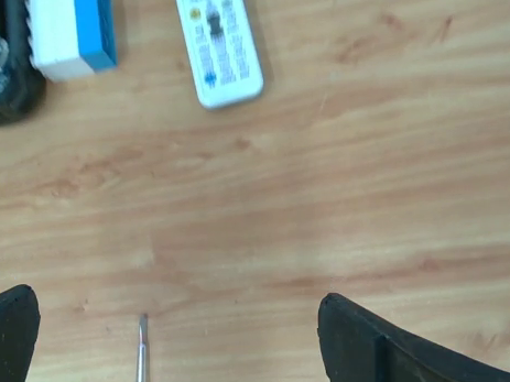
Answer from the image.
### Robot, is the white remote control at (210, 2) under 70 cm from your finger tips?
yes

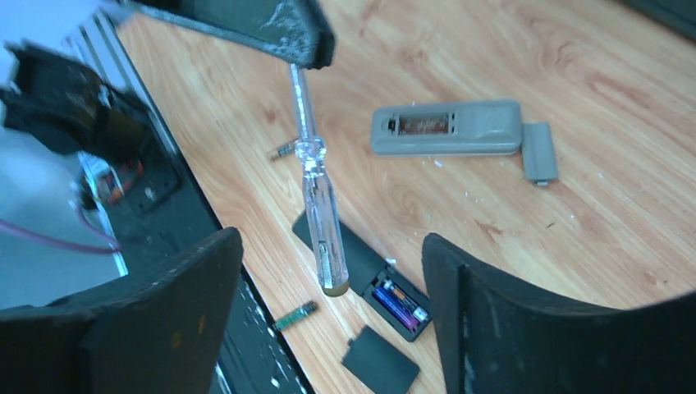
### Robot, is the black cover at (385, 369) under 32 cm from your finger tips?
yes

